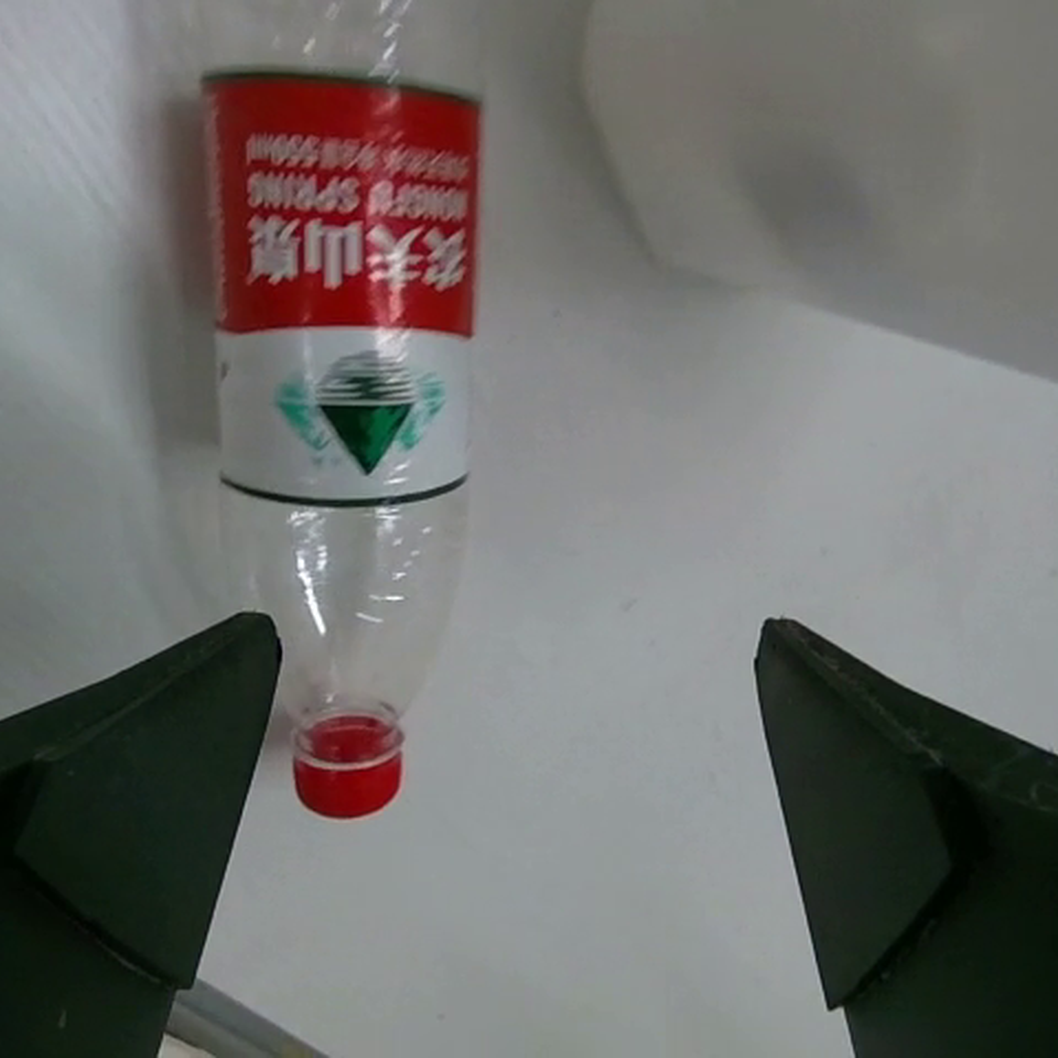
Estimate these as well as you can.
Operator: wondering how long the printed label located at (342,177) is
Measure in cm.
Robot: 9.0 cm or so.
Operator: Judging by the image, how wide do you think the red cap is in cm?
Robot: Somewhere near 3.2 cm.
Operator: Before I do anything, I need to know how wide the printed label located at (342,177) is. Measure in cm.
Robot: 5.9 cm
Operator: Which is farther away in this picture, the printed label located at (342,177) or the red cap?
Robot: The red cap is deeper.
